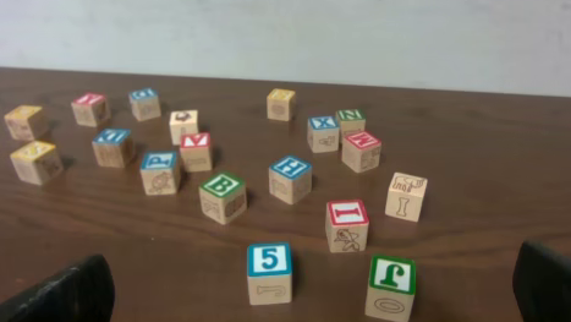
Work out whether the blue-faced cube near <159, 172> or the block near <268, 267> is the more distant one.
It's the blue-faced cube.
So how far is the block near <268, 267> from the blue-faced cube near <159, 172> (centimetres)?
Best guess: 15.5 centimetres.
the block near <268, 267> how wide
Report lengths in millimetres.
It measures about 29 millimetres.
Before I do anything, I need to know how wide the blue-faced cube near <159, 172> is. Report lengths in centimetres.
3.3 centimetres, roughly.
